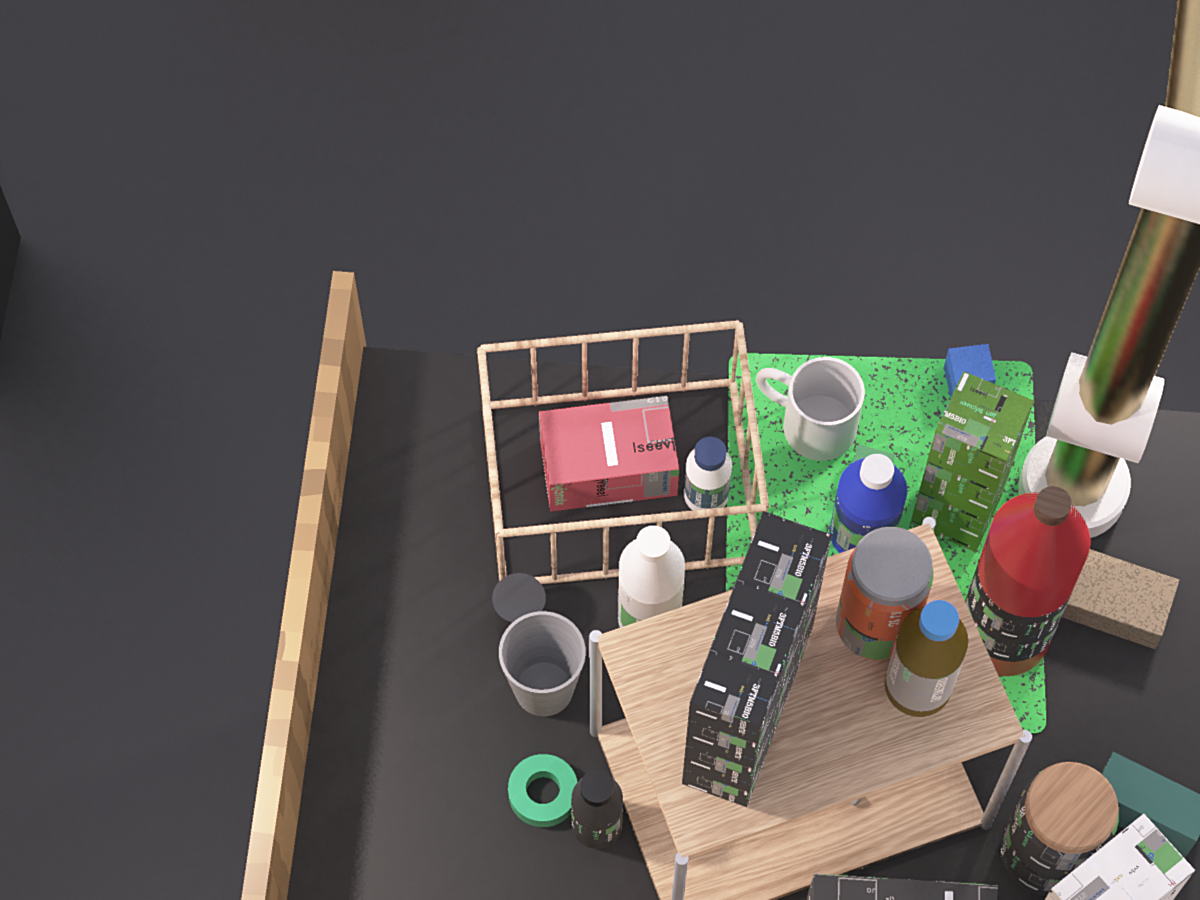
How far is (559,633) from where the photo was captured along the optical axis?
97.79 inches

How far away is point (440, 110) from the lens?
3889mm

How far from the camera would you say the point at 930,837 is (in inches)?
96.99

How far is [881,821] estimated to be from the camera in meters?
2.470

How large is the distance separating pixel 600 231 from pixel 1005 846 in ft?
5.139

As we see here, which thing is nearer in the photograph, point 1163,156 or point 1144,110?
point 1163,156

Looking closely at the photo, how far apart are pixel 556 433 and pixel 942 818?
514mm

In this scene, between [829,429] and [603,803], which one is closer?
[603,803]

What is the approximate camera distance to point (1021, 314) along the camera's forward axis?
3.751m

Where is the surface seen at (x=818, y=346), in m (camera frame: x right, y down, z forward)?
(0.303, -0.144, 3.730)

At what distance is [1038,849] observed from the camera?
2345 mm

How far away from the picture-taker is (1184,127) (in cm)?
205.9

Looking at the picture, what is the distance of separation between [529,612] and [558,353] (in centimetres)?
125.3

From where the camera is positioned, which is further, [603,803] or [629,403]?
[629,403]

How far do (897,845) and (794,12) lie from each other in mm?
1807

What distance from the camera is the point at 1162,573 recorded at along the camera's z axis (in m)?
2.585

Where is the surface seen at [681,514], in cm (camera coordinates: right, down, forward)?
(7.5, 5.9, 246.3)

